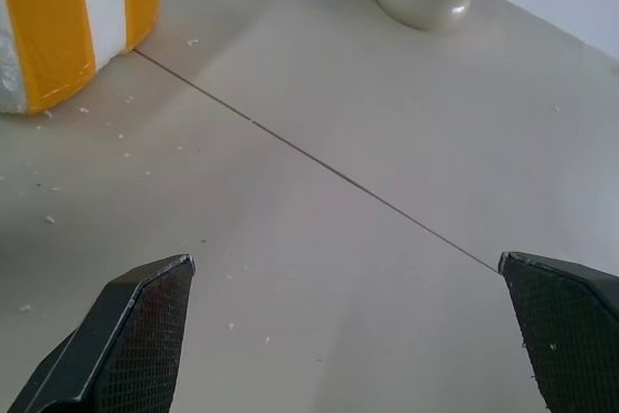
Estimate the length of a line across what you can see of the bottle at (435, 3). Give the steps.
Physical size ≈ 9.7 cm
Edge pixels: (379, 3), (468, 3)
Apparent size = 468 - 379 = 89 px
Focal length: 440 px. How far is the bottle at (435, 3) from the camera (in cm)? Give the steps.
Depth = focal length · physical size / apparent size = 440 · 9.7 / 89 = 48.0 cm
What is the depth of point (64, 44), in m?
0.246
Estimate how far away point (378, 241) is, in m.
0.306
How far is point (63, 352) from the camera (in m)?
0.063
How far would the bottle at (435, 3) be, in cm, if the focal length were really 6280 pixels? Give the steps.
Depth = focal length · physical size / apparent size = 6280 · 9.7 / 89 = 684.4 cm
